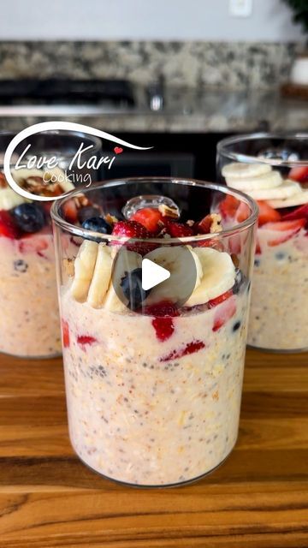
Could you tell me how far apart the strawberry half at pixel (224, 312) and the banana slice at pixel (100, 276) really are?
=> Roughly 5.8 centimetres
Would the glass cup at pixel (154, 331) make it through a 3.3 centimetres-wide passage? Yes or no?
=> No
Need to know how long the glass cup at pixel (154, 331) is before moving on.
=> Roughly 13.7 centimetres
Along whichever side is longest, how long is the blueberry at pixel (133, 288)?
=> Roughly 1.6 centimetres
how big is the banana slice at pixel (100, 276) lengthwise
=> Roughly 2.7 centimetres
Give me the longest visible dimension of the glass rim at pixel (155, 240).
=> Roughly 9.2 centimetres
